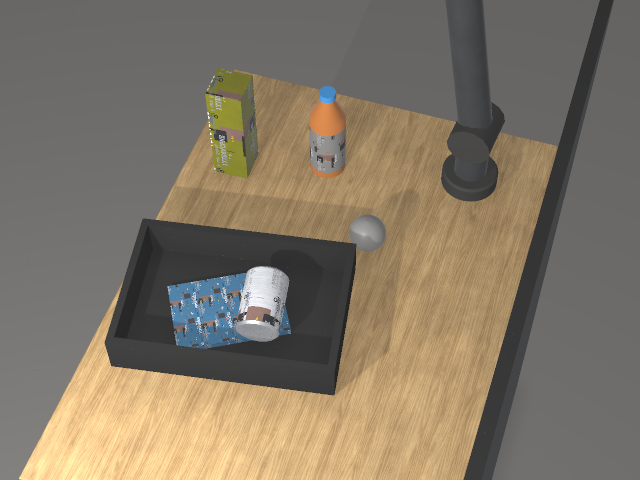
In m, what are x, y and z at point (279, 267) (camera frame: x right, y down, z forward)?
(-0.072, 0.049, 2.109)

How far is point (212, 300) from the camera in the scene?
2055mm

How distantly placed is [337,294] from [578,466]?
1.10 meters

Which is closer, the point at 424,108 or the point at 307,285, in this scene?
the point at 307,285

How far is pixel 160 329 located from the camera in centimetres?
203.3

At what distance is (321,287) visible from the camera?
2083 mm

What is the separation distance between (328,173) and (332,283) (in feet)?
0.80

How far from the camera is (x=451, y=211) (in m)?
2.19

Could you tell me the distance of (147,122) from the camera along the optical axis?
3560 mm

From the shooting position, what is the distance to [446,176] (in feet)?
7.19

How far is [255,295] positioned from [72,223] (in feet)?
4.88

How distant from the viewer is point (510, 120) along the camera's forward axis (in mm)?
3553

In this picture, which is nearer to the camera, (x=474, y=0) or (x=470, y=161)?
(x=474, y=0)

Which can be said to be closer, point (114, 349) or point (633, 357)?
point (114, 349)

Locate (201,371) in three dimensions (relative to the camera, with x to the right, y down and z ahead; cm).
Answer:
(-19.6, 21.8, 196.1)

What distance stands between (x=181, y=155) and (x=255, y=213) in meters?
1.34

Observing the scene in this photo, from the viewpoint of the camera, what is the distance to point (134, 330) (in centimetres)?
203.3

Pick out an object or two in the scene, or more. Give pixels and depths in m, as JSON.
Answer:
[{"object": "bottle", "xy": [327, 135], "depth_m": 2.140}, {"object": "can", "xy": [262, 303], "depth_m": 1.964}]
